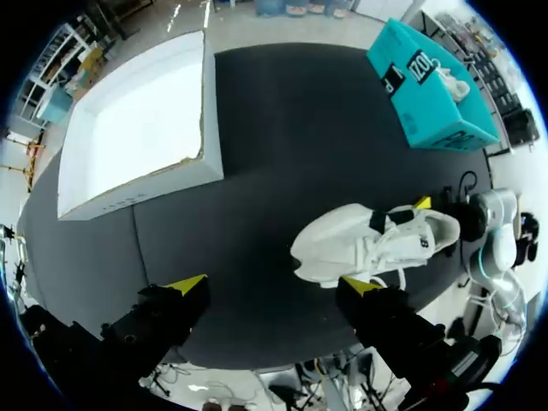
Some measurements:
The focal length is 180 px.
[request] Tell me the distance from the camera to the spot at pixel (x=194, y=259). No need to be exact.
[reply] 11 in
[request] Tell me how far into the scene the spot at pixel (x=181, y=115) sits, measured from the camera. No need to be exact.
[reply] 7 in
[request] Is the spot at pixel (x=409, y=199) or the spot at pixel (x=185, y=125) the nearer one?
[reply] The spot at pixel (x=185, y=125)
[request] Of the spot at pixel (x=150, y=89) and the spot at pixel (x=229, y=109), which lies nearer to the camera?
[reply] The spot at pixel (x=150, y=89)
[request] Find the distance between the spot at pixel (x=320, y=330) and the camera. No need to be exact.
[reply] 11 in
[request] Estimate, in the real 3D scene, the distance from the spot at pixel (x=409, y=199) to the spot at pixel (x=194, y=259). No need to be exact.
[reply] 17 in
